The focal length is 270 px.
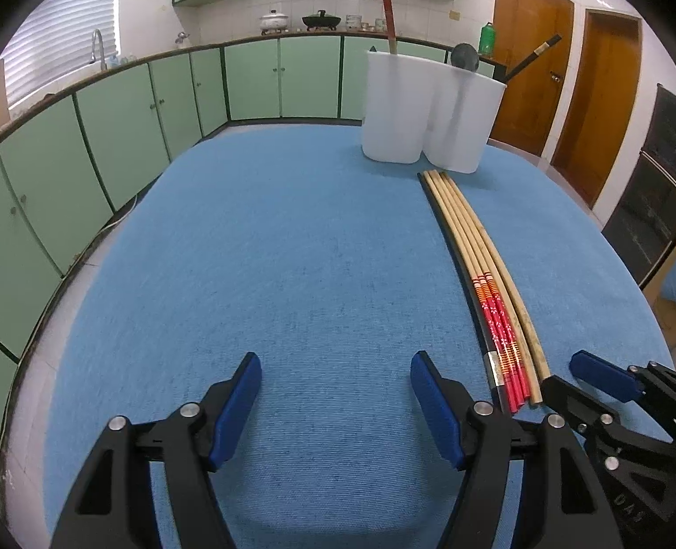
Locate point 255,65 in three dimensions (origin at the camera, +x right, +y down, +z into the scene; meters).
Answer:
(-0.611, -1.586, 1.515)

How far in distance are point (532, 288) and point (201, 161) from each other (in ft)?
1.179

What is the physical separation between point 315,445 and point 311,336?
55 millimetres

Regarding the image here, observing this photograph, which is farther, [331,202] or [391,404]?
[331,202]

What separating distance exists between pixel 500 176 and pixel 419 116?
14.9 centimetres

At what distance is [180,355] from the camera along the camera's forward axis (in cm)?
12.1

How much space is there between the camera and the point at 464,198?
0.744ft

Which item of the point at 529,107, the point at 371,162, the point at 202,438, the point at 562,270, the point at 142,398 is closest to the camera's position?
the point at 202,438

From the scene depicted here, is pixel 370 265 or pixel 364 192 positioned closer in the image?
pixel 370 265

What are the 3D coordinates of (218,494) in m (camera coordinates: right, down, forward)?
(-0.051, 0.093, 0.078)

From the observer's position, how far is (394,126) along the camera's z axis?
0.789ft

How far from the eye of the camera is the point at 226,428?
2.77 inches

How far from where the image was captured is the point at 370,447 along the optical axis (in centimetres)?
9.9

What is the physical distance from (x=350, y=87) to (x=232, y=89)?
3.059 feet

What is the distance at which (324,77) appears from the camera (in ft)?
5.192

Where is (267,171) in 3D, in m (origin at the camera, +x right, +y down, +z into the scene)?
(-0.070, -0.104, 0.252)

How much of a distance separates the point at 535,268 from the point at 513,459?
0.568 feet

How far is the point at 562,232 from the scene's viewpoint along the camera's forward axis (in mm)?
224

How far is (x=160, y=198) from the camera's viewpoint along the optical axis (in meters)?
0.222

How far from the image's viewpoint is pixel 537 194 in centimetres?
28.0

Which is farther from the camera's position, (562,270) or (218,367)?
(562,270)

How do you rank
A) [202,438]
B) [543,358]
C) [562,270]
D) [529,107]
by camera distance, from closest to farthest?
[202,438] → [543,358] → [562,270] → [529,107]

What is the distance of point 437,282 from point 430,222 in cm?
6.4
